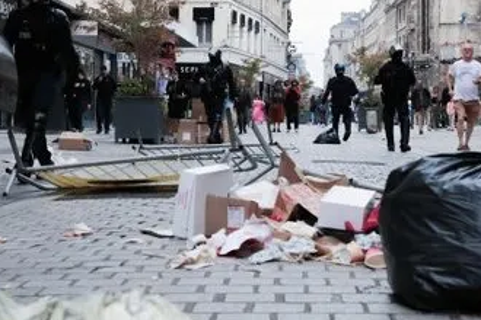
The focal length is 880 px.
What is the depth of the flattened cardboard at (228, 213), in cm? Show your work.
Opposite edges: (204, 213), (259, 213)
Actual size ≈ 36.4 cm
Size in the image = 259 − 204 = 55 px
Distance from the camera = focal length × actual size / size in the image = 880 × 36.4 / 55 = 582.4 cm
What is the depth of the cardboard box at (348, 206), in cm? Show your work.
Opposite edges: (319, 201), (378, 201)
Actual size ≈ 37.9 cm
Size in the image = 378 − 319 = 59 px
Distance from the camera = focal length × actual size / size in the image = 880 × 37.9 / 59 = 565.3 cm
